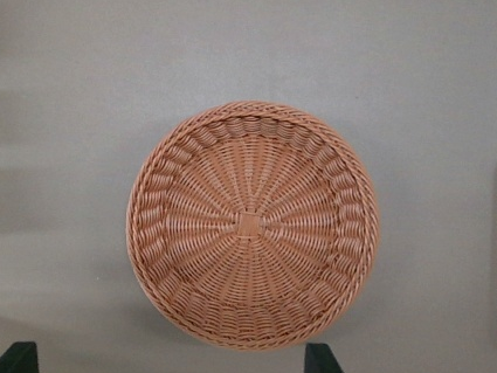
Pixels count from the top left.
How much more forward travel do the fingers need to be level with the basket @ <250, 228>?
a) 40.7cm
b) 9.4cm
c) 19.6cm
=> a) 40.7cm
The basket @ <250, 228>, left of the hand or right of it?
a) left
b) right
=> b) right
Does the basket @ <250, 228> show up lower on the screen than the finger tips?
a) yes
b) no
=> b) no
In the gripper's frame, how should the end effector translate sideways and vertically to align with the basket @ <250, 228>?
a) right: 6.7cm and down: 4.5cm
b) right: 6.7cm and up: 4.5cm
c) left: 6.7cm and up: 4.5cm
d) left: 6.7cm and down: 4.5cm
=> a) right: 6.7cm and down: 4.5cm
